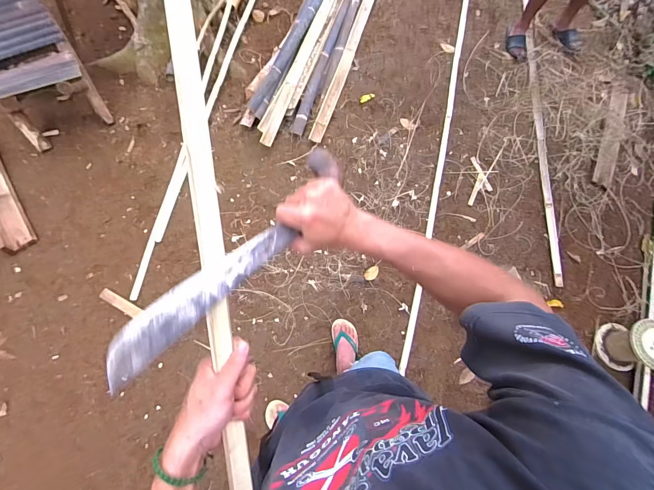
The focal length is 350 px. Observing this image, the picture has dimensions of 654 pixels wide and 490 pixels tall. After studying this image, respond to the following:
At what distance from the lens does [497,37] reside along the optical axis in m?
2.076

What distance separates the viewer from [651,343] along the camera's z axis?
1271mm

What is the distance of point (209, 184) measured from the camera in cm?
41.0

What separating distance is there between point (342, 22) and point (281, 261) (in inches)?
57.00

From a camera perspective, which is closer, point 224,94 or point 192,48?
point 192,48

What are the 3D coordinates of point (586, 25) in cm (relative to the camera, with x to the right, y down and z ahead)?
(161.5, -136.8, 212.4)

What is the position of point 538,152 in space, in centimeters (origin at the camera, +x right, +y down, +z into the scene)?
(109.7, -48.2, 179.0)

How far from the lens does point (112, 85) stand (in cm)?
202.3

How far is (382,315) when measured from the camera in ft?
5.021

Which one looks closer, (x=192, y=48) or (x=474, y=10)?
(x=192, y=48)

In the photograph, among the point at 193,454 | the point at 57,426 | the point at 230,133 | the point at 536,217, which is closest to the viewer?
the point at 193,454

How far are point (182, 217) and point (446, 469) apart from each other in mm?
1627

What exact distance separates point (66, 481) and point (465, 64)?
2.720 meters

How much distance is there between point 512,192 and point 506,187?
0.128 feet

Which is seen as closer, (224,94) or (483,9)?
(224,94)

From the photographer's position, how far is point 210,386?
0.395m

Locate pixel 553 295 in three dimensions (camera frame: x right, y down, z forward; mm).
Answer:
(1001, 221, 1536)

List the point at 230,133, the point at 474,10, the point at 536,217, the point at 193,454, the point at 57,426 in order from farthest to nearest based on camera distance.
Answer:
the point at 474,10 > the point at 230,133 > the point at 536,217 > the point at 57,426 > the point at 193,454

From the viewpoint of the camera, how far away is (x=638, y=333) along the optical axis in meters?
1.305

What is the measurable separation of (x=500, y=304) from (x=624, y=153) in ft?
6.518

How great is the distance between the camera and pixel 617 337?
140.1cm

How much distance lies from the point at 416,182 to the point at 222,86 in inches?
46.87

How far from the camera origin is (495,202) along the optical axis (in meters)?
1.690
